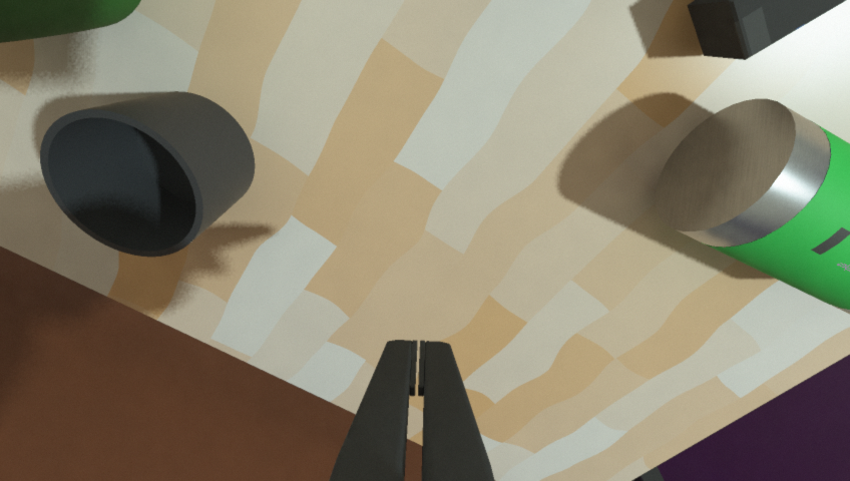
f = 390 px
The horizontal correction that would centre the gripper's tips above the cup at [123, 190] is 11.1 cm.
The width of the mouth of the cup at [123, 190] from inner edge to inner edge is 5.0 cm.
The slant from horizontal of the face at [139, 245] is 89 degrees.
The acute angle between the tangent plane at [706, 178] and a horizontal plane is 90 degrees.
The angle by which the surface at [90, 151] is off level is 89 degrees.
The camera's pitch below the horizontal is 62 degrees.
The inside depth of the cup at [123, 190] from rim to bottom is 4.4 cm.
